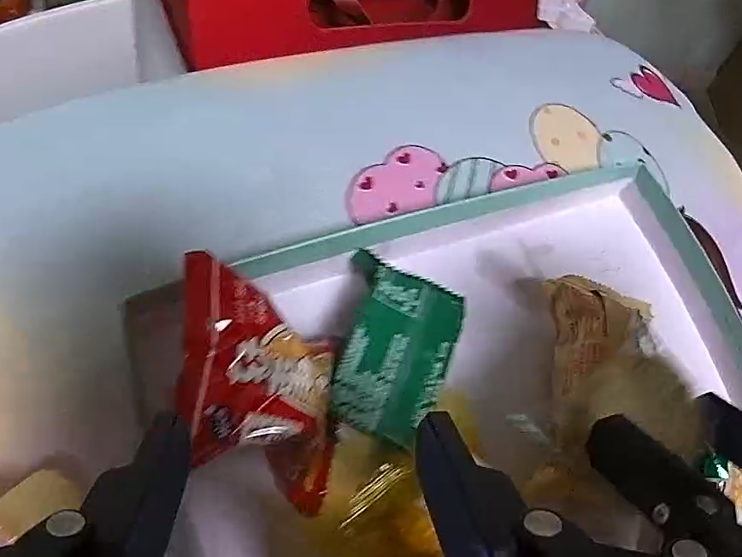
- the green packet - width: 3.9 centimetres
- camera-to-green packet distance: 18.9 centimetres
